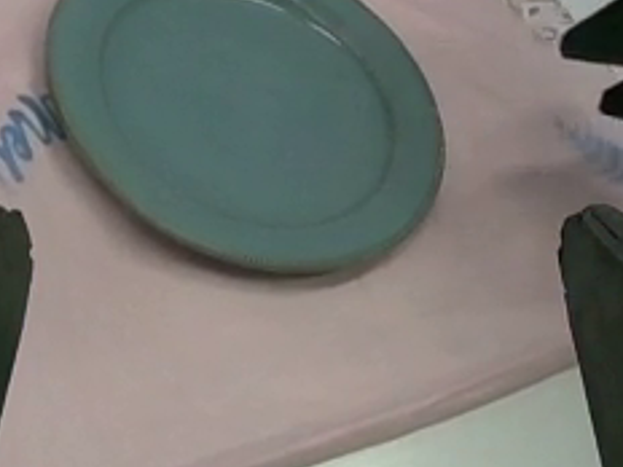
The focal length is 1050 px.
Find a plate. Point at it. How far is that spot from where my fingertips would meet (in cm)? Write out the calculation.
Where the fingertips would meet: pixel (293, 213), depth ≈ 14.9 cm
Plate: pixel (253, 111), depth ≈ 55.3 cm
Forward = object depth - fingertip depth = 55.3 - 14.9 = 40.4 cm
Right of the fingertips ≈ -3.7 cm
Down from the fingertips ≈ -1.0 cm
Straight-line distance = √(forward² + right² + down²) = √(40.4² + (-3.7)² + (-1.0)²) = 40.6 cm
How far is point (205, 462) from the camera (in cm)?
42.8
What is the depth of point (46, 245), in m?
0.457
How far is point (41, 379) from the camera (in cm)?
42.0
